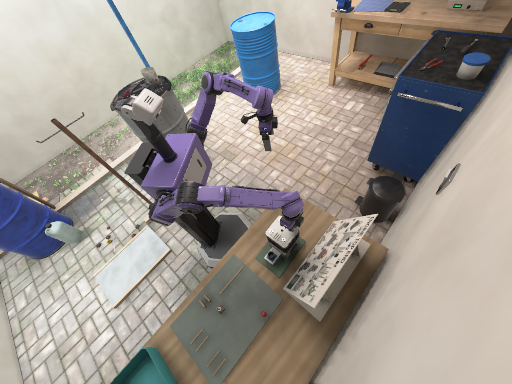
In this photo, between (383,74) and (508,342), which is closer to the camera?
(508,342)

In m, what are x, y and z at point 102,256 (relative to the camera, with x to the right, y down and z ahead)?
(-1.586, 0.667, 2.202)

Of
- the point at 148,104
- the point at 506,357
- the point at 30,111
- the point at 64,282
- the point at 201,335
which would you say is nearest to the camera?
the point at 506,357

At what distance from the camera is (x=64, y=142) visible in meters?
3.344

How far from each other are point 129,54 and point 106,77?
522mm

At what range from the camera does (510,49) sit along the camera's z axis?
1.353 metres

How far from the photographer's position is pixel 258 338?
88.4cm

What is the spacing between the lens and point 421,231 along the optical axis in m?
0.641

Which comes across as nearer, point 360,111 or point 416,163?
point 416,163

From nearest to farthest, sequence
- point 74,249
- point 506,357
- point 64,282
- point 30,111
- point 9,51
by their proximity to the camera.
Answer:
1. point 506,357
2. point 64,282
3. point 74,249
4. point 9,51
5. point 30,111

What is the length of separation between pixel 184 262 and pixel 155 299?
37.2 centimetres

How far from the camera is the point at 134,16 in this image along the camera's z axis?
3234 mm

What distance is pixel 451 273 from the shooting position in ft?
0.998

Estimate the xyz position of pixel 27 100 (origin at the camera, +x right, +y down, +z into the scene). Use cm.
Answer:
(-304.6, -122.0, 284.0)

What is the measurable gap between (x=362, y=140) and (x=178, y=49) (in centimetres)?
365.1

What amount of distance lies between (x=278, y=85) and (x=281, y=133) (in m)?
0.957

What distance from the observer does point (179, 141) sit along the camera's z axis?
104.6cm

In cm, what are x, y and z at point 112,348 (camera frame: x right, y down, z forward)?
(-115.1, 125.6, 171.0)

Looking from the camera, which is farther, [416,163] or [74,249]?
[74,249]

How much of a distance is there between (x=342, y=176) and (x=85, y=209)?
3.032 meters

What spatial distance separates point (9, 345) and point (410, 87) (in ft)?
12.318

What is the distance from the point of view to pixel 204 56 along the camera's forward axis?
4346 millimetres

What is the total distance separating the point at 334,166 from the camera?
2290mm
